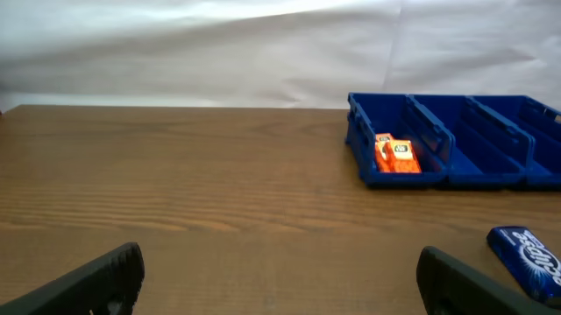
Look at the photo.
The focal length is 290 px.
lateral correction for the blue plastic three-bin tray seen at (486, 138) = 28.8cm to the right
approach-axis distance from the gripper tips to the blue plastic three-bin tray = 33.0cm
left or right from the gripper to the orange box seen at (401, 158) = right
fingers to the orange box seen at (401, 158) forward along the gripper's axis = 28.1cm
